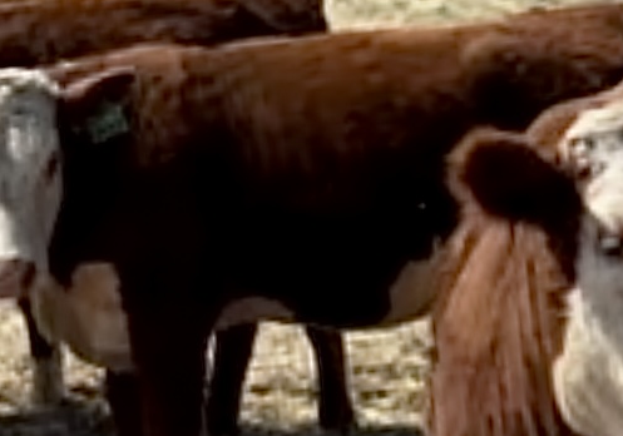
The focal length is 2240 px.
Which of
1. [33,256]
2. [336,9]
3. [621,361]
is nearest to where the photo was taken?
[621,361]

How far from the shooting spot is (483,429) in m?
4.10

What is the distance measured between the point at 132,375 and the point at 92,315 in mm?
337

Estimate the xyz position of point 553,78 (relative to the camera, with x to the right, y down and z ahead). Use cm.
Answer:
(67, -39, 631)

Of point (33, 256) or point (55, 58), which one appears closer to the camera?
point (33, 256)

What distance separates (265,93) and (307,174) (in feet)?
0.87

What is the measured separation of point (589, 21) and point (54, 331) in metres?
1.81

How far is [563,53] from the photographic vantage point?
6387mm

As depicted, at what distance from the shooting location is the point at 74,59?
6.98 m

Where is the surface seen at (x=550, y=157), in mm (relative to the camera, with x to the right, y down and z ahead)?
(389, -99, 3680)

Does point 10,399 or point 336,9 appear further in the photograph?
point 336,9

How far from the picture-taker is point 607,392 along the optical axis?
366cm

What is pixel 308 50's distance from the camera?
6.44 metres

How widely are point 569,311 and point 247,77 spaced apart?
8.92 ft

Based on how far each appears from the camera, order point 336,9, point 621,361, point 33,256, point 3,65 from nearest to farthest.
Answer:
point 621,361
point 33,256
point 3,65
point 336,9

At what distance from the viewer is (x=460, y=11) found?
20.9 metres

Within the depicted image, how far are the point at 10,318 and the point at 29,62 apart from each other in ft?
7.30

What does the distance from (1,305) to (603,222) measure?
2602mm

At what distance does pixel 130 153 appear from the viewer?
19.8ft

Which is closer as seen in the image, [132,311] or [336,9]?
[132,311]

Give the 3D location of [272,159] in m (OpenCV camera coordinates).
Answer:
(-0.11, -0.16, 6.17)

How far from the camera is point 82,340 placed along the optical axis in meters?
6.24

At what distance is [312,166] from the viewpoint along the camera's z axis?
6.20 meters
